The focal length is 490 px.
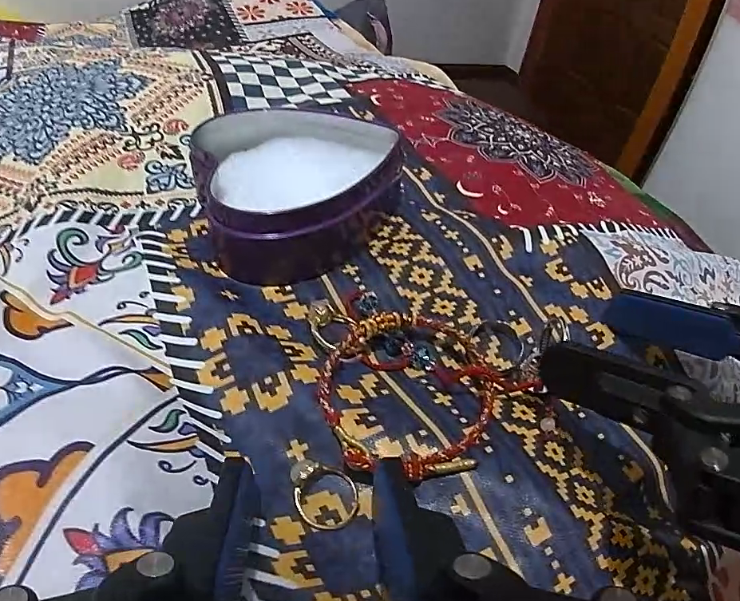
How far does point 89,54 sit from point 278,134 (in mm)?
208

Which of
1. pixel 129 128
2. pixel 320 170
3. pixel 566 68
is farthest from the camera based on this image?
pixel 566 68

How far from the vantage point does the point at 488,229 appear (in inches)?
8.60

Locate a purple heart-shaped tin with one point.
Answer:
(298, 199)

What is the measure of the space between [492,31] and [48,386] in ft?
7.323

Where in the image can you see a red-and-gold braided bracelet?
(417, 394)

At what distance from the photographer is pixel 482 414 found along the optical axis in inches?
5.96

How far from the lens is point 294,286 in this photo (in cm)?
19.4

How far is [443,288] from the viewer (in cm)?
19.8

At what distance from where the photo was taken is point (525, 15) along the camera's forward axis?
6.044 ft

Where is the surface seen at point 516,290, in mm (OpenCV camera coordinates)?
(61, -5, 198)

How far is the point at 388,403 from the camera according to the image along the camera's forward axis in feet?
0.505

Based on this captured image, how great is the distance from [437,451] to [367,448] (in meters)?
0.021

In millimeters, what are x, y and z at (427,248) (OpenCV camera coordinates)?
(25, -22, 210)

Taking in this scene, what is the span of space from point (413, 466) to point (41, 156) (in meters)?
0.246

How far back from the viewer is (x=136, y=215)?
0.700ft

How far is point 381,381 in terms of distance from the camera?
6.38 inches

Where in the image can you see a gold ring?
[326,502]

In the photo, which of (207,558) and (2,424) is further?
(2,424)

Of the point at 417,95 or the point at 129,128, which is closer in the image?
the point at 129,128
